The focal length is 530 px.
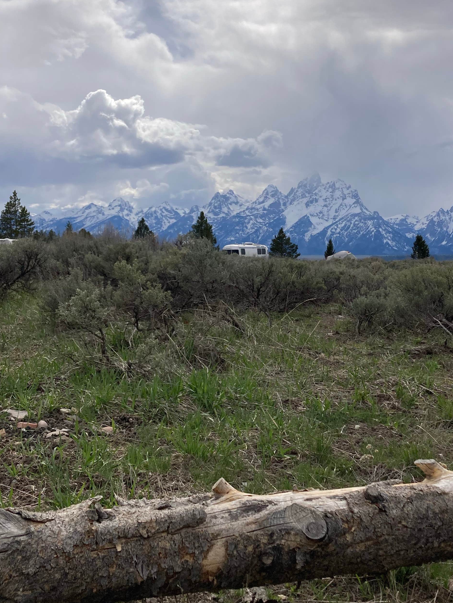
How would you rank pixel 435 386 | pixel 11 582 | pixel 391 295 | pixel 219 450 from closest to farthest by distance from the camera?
pixel 11 582 < pixel 219 450 < pixel 435 386 < pixel 391 295

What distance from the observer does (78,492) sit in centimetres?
363

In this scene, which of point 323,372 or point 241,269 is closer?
point 323,372

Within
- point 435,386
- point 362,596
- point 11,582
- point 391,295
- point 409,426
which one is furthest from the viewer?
point 391,295

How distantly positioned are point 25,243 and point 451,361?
31.0ft

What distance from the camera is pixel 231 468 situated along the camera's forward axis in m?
4.10

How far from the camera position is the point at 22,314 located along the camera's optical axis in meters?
9.29

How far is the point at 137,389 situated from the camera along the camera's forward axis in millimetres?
5557

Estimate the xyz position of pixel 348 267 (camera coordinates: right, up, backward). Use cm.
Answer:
(414, 116, -1766)

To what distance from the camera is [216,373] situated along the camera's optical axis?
20.4 ft

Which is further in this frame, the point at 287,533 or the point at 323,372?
the point at 323,372

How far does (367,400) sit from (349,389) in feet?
1.47

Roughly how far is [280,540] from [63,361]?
4880 millimetres

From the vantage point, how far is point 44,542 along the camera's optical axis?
1878 mm

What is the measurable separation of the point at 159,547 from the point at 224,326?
653cm

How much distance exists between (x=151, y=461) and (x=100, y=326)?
294 centimetres

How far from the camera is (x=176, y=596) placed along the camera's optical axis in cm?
258

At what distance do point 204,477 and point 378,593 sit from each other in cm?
154

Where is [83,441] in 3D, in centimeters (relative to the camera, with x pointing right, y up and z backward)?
(-112, -111, -432)

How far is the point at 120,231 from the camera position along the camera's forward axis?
1841 cm

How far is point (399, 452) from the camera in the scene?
445 cm

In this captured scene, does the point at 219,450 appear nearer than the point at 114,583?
No

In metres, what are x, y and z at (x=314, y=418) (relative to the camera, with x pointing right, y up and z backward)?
(0.87, -1.15, -5.18)
